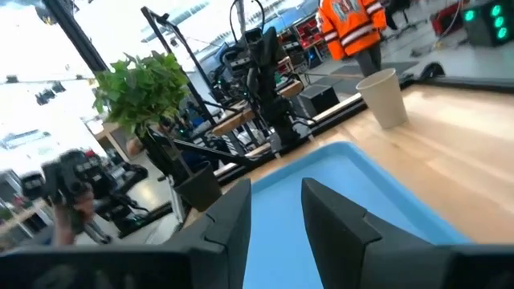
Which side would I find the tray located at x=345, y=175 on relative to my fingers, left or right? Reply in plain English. The tray located at x=345, y=175 is positioned to the gripper's right.
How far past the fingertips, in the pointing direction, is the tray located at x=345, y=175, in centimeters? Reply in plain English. For the fingertips to be even with the tray located at x=345, y=175, the arm must advance 33.9 cm.
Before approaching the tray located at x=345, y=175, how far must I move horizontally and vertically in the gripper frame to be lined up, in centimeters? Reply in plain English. To center the tray located at x=345, y=175 on the tool axis, the gripper moves 15.6 cm to the right and 17.1 cm down.
